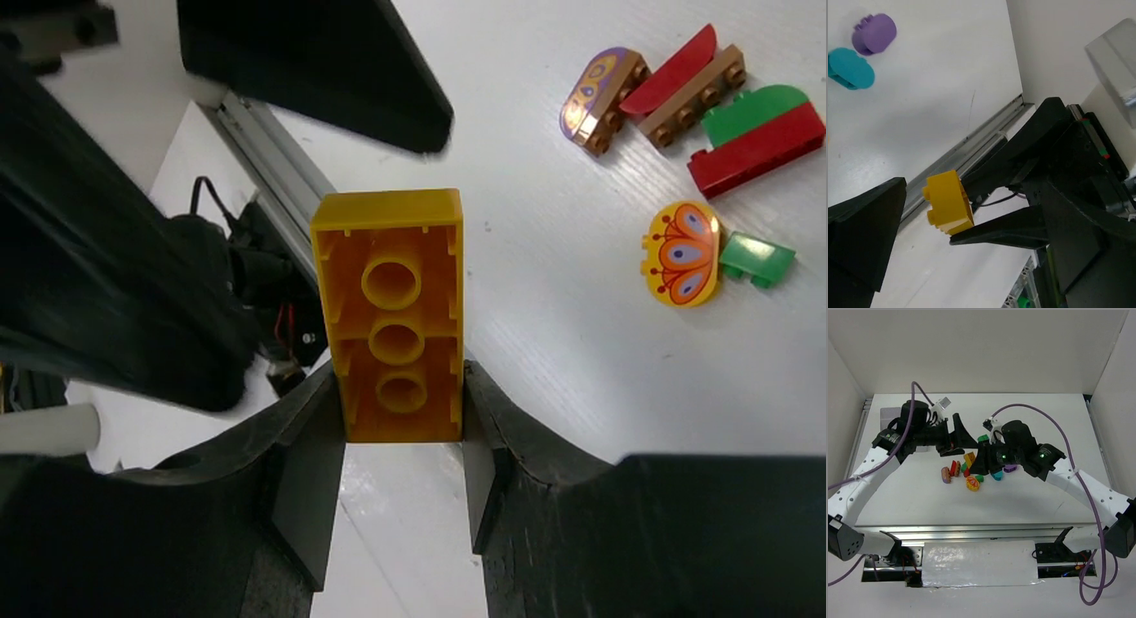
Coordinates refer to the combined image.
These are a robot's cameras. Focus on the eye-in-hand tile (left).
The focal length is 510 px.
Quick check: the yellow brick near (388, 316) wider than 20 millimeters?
yes
